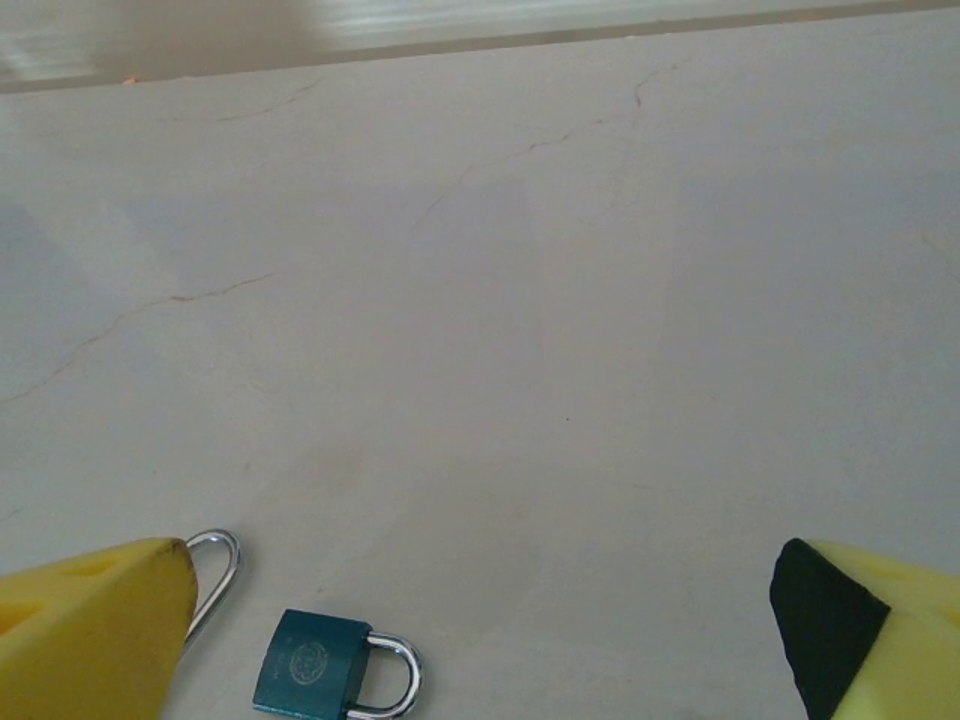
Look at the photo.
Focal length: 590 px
Q1. The small teal padlock seen at (321, 668) closer than 0.04 metres to the fingertips?
A1. No.

